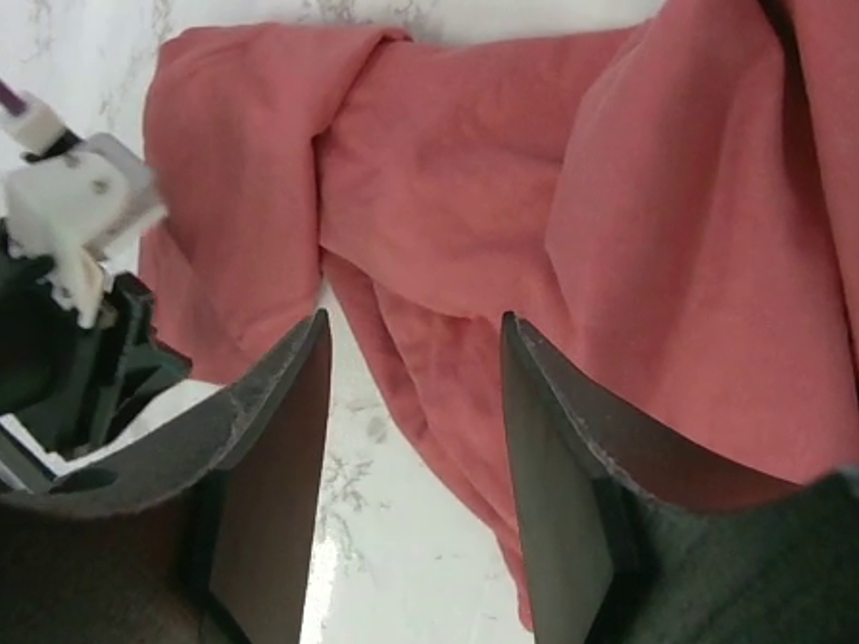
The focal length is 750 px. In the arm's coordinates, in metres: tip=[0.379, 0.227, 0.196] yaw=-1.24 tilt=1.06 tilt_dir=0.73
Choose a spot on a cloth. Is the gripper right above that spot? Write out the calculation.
Cloth: pixel (758, 204)
Where the gripper would land: (610, 312)
Error right in the picture ≈ 0.042 m
Error up in the picture ≈ 0.032 m
Picture right, in the arm's axes = (cos(yaw), sin(yaw)) = (cos(-1.24), sin(-1.24)) = (0.325, -0.946)
Picture up, in the arm's axes = (-sin(yaw), cos(yaw)) = (0.946, 0.325)
Move = error right × picture right + error up × picture up = 0.042 × (0.325, -0.946) + 0.032 × (0.946, 0.325) = (0.044, -0.029) m
New position = tip + move = (0.379, 0.227) + (0.044, -0.029) = (0.423, 0.198) m
Distance to move = √(0.044² + (-0.029)²) = 0.053 m
Lined up (within 0.02 m)? 0.053 ≥ 0.02, so no
